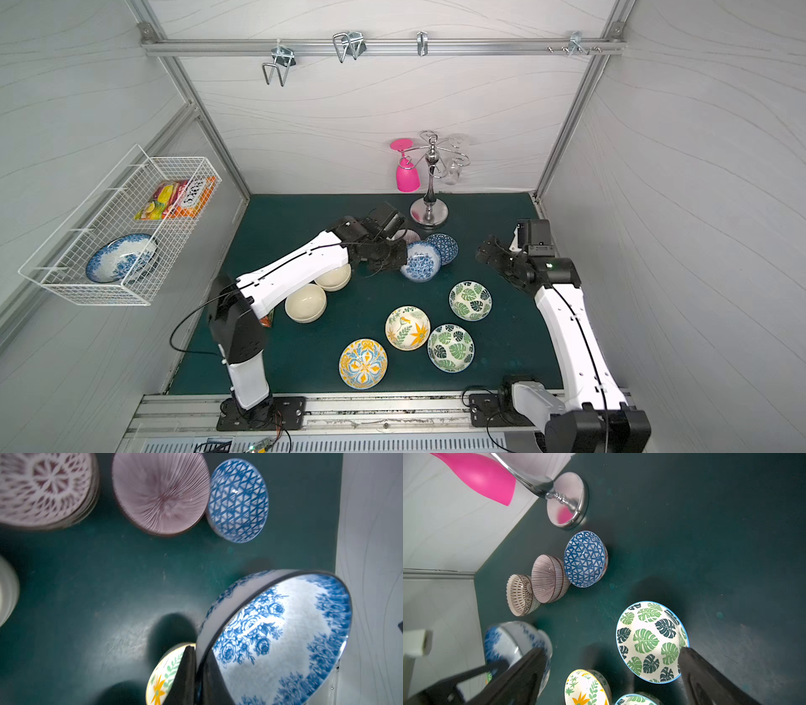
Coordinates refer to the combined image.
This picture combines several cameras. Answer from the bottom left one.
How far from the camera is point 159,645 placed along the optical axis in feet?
0.837

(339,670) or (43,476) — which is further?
(339,670)

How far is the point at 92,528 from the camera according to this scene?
201 millimetres

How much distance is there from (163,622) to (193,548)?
13.6cm

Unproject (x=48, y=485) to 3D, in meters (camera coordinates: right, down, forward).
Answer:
(-0.153, -0.085, 0.142)

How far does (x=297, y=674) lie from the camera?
4.99 inches

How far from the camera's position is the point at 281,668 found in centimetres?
13.0

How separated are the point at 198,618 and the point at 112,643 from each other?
0.487ft

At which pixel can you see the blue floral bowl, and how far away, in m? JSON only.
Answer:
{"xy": [272, 638], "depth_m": 0.134}

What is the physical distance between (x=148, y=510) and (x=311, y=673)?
23.2 cm

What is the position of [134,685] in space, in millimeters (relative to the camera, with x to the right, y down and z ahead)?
(-116, 181, 248)

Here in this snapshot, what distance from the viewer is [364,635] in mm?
425

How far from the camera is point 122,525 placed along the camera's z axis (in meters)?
0.213

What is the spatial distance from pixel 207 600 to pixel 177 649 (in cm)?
10.3

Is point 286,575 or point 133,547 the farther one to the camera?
point 133,547

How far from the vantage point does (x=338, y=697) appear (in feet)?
1.690

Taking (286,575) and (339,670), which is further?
(339,670)

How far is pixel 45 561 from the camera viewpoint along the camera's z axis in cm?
18.7
